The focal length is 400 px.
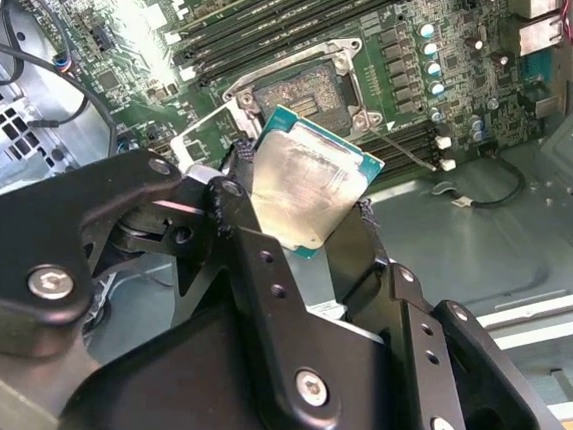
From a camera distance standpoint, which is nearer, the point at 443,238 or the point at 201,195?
the point at 201,195

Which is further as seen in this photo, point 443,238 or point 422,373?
point 443,238

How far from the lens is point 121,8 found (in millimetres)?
251

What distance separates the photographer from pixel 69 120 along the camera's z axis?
0.30 m

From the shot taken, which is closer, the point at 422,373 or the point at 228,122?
the point at 422,373

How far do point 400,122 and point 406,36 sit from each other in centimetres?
6.1

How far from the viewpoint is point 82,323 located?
0.06 metres

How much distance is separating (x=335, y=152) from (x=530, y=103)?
210 millimetres

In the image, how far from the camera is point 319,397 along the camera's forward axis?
0.202 ft

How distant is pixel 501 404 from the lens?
9.0 cm

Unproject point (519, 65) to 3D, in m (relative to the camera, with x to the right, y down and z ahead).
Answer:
(0.160, -0.102, 0.276)

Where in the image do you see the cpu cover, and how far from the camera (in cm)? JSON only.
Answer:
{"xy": [201, 135], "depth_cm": 30.3}

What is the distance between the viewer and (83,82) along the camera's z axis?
278 mm

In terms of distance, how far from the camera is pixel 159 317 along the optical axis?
31.4 cm

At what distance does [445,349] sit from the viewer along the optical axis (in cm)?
9.2

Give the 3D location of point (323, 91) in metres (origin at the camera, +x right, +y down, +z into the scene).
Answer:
(0.026, -0.087, 0.282)

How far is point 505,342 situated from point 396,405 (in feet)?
0.49
